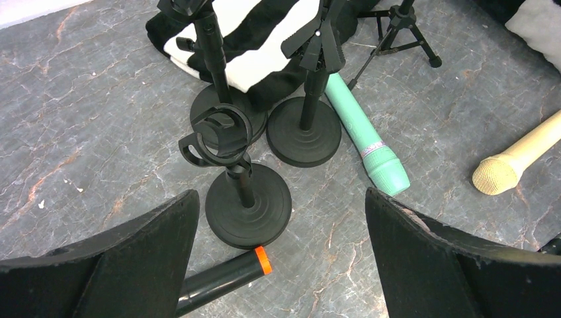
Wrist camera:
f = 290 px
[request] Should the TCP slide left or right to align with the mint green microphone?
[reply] right
